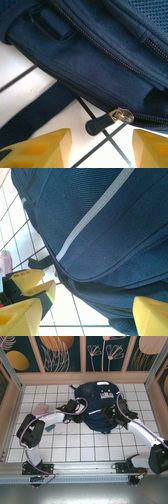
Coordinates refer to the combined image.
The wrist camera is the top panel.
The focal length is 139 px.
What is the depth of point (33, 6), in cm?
9.9
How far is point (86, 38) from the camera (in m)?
0.097
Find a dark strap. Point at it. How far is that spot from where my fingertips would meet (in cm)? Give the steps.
Where the fingertips would meet: at (102, 135), depth ≈ 9.4 cm
Dark strap: at (27, 119), depth ≈ 12.3 cm
Forward = object depth - fingertip depth = 12.3 - 9.4 = 2.9 cm
Right of the fingertips ≈ -6.6 cm
Down from the fingertips ≈ -0.3 cm
Straight-line distance = √(forward² + right² + down²) = √(2.9² + (-6.6)² + (-0.3)²) = 7.2 cm
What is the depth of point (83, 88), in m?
0.107
